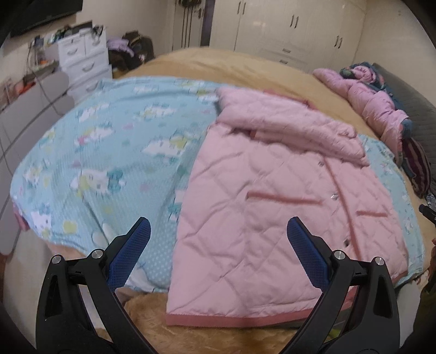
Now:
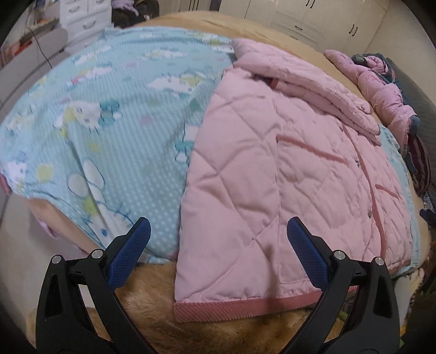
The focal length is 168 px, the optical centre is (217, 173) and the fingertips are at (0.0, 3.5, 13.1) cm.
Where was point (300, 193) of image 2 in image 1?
[264, 240]
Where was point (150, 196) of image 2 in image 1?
[152, 247]
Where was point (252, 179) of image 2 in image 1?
[222, 234]
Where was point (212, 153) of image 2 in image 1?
[193, 216]
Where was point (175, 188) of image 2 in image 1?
[169, 241]
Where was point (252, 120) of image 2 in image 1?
[226, 182]
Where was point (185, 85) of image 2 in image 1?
[174, 149]
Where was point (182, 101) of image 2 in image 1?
[171, 167]
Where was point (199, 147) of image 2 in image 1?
[184, 211]
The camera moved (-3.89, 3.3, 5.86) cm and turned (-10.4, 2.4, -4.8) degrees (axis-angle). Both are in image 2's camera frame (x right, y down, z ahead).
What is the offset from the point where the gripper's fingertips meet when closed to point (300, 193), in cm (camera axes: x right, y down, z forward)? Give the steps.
Same point in image 1: (264, 240)
Lens distortion: too large to triangulate
Depth by eye ≈ 15.9 cm
Right of the camera ≈ 8.7 cm
Down from the camera ≈ 2.1 cm
From the fingertips = (right, down, depth) − fingertips = (8.7, 2.1, 15.9) − (0.0, 3.5, 13.1) = (8.7, -1.4, 2.8) cm
Would the fingertips close on that exact spot? no
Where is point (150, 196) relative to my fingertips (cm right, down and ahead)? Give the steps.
Same point in image 1: (152, 247)
Lens distortion: too large to triangulate
Depth by eye ≈ 14.6 cm
Right of the camera ≈ -6.3 cm
Down from the camera ≈ 2.2 cm
From the fingertips = (right, down, depth) − fingertips = (-6.3, 2.2, 14.6) − (0.0, 3.5, 13.1) = (-6.3, -1.3, 1.5) cm
Would the fingertips close on that exact spot? no
